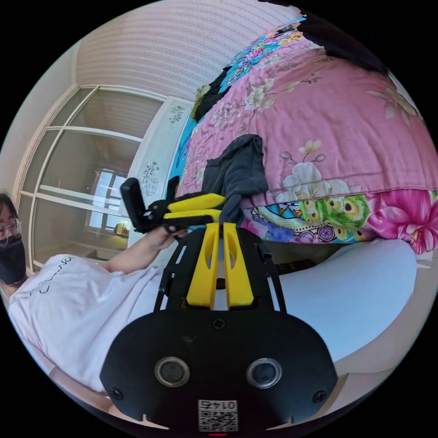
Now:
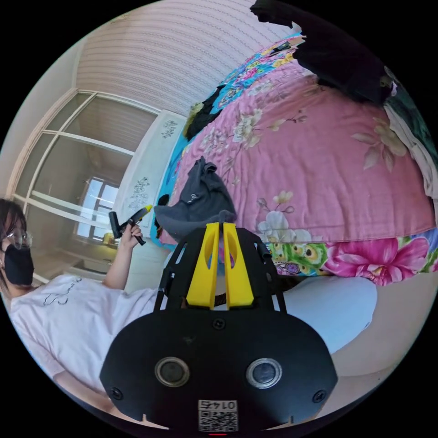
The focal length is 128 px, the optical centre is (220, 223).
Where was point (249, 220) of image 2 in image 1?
[272, 177]
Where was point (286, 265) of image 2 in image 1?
[318, 230]
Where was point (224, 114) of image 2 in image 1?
[233, 89]
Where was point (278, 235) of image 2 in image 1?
[308, 190]
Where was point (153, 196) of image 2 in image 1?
[163, 179]
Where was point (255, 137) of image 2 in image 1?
[269, 100]
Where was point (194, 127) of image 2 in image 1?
[202, 108]
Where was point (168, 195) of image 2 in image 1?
[178, 177]
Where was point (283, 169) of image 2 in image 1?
[305, 121]
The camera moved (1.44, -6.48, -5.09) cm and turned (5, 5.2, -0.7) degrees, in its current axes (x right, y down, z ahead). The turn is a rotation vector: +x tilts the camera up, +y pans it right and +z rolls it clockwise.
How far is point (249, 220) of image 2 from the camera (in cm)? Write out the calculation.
Same point in image 1: (272, 177)
Lens distortion: too large to triangulate
Depth by eye ≈ 31.9 cm
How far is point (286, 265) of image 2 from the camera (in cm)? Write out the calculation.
Same point in image 1: (318, 230)
Lens distortion: too large to triangulate
Depth by eye ≈ 27.0 cm
